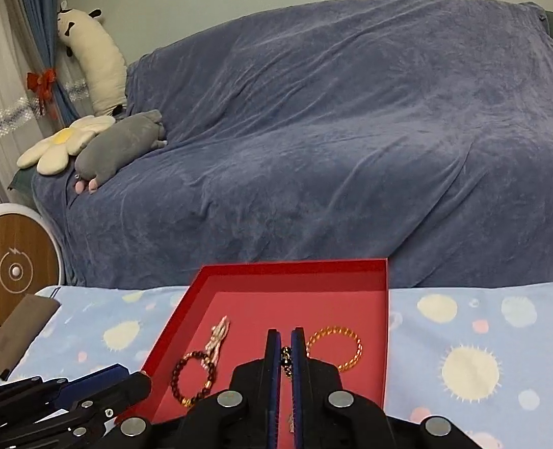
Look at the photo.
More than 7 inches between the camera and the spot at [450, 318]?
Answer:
yes
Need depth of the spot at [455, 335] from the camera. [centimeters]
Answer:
27.5 centimeters
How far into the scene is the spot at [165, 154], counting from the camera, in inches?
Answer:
44.4 inches
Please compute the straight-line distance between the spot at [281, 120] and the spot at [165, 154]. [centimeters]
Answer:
44.9 centimeters
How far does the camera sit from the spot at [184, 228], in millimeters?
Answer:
916 millimeters
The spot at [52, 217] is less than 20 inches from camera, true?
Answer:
no
